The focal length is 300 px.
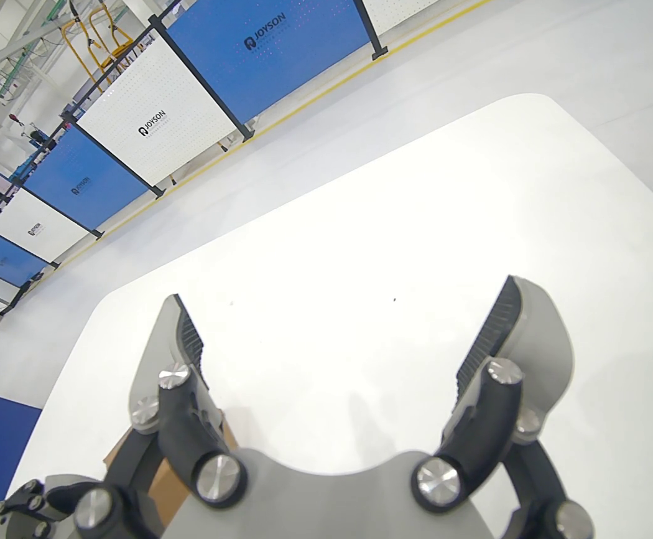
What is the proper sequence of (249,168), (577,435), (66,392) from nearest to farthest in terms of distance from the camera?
(577,435), (66,392), (249,168)

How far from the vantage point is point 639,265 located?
8.34 inches

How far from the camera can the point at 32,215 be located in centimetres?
385.0

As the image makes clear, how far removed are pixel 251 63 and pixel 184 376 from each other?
3292mm

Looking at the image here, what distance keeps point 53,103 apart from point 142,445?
5782 millimetres

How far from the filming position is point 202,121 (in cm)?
319.8

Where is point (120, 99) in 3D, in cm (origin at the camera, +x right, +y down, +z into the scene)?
(-205.4, -170.8, 297.9)

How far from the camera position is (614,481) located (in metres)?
0.15

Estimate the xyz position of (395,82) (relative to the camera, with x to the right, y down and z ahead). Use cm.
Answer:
(51.9, -134.8, 221.0)

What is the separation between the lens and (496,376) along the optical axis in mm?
74

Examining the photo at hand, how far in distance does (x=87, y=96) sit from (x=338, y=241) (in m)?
3.97

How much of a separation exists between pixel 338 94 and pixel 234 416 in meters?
2.92

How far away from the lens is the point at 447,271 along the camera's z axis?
293 millimetres

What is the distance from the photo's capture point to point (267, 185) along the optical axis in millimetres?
2327

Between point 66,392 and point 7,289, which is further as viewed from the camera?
point 7,289

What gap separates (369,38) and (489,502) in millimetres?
3131

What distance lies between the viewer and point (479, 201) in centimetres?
32.0

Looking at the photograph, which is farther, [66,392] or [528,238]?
[66,392]

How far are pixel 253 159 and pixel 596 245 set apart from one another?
2.96 meters

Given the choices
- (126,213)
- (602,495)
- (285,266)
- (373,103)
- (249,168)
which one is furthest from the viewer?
(126,213)

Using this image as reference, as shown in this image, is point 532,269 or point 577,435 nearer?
point 577,435

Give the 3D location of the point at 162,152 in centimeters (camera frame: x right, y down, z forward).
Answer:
(-187.9, -134.8, 347.9)

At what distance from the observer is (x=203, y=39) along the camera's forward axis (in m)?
2.56
